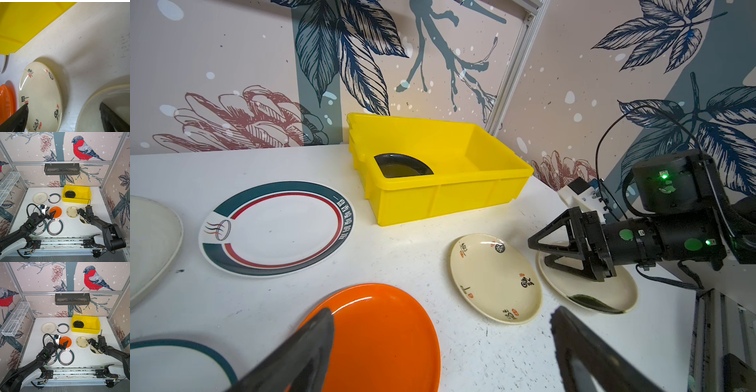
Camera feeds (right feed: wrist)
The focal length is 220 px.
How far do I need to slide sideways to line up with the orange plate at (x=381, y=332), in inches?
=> 2.7 inches left
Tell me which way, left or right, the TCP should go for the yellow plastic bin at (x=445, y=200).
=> right
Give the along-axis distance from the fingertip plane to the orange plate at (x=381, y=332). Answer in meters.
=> ~0.098 meters
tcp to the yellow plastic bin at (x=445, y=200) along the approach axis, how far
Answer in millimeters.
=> ~306 millimeters
